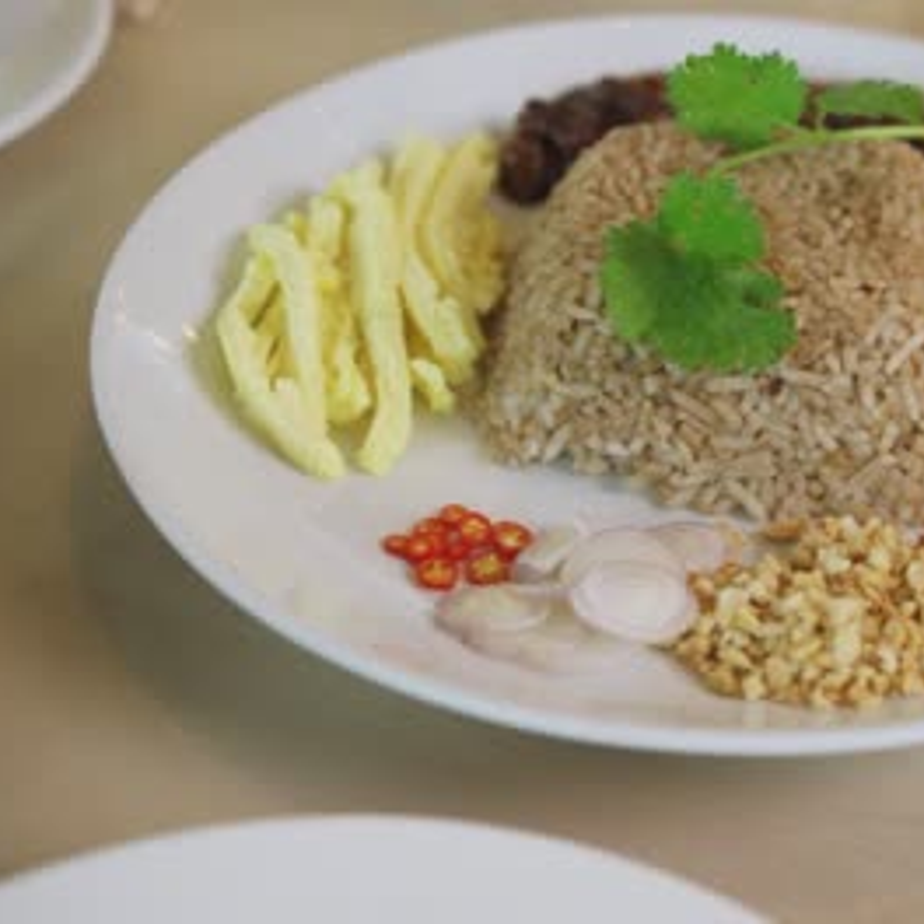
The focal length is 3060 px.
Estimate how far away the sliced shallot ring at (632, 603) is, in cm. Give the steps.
Opposite edges: (567, 590), (697, 612)
Physical size ~ 2.7 cm
Size in the image = sqrt((697 - 567)**2 + (612 - 590)**2) = 132 px
Distance = focal length * physical size / size in the image = 3060 * 2.7 / 132 = 62.6 cm
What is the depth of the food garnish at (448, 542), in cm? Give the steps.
Opposite edges: (387, 554), (531, 531)
Physical size ~ 3.1 cm
Size in the image = sqrt((531 - 387)**2 + (554 - 531)**2) = 146 px
Distance = focal length * physical size / size in the image = 3060 * 3.1 / 146 = 65.0 cm
